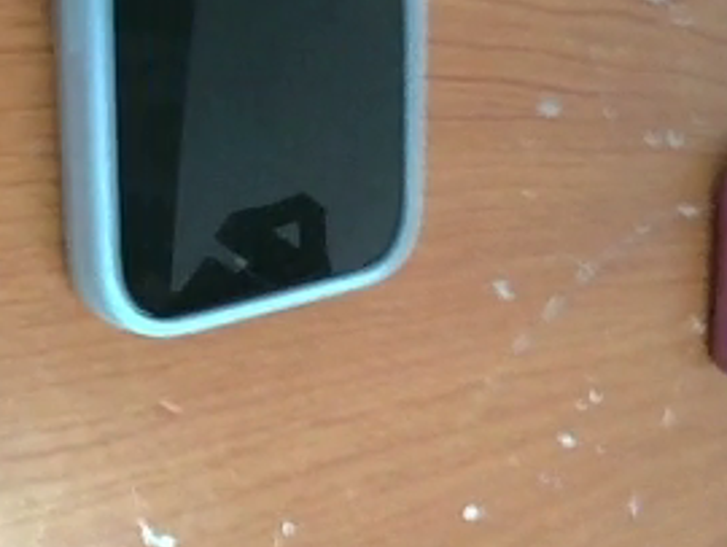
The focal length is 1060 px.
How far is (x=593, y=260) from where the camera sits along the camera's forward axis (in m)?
0.290

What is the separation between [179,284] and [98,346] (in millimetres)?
19

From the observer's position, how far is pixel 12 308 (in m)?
0.168

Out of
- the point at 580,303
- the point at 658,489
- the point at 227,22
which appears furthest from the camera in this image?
the point at 658,489

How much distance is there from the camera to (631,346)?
12.27 inches

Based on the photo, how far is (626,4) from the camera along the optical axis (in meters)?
0.281

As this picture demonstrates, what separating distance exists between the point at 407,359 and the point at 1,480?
9.9cm

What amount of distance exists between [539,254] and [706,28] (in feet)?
0.320

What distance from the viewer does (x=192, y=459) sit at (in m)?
0.201

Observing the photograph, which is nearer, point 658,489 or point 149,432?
point 149,432

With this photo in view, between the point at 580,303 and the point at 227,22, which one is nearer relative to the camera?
the point at 227,22

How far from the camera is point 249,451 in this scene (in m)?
0.211

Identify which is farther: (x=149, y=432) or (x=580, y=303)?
(x=580, y=303)

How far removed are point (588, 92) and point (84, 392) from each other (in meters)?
0.157

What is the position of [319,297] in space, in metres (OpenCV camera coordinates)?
(-0.009, 0.005, 0.217)

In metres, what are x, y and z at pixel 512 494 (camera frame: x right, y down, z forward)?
(0.038, 0.056, 0.281)

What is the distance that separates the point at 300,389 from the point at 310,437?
12mm

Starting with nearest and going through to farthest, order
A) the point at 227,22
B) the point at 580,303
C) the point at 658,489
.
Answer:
the point at 227,22, the point at 580,303, the point at 658,489

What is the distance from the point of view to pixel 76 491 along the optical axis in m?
0.183

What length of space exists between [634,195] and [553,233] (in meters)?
0.039

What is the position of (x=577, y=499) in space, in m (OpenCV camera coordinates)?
(0.058, 0.062, 0.304)

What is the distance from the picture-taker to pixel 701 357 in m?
0.345

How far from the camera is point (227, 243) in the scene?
7.15 inches
